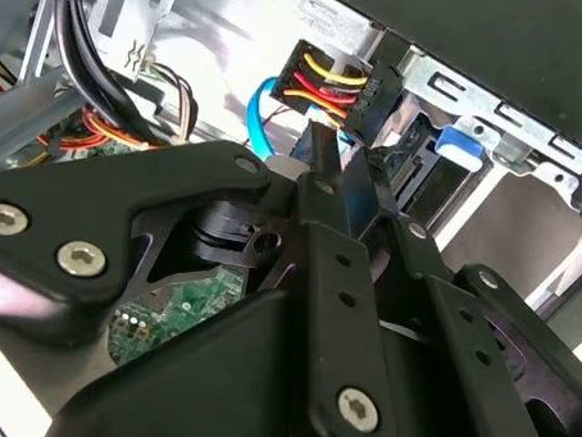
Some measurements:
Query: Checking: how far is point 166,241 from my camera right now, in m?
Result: 0.106 m
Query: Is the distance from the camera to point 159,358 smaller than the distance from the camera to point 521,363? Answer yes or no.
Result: yes
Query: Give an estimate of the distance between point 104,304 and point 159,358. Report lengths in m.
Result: 0.010 m
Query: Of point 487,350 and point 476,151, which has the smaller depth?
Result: point 487,350
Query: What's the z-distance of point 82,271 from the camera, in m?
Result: 0.069 m
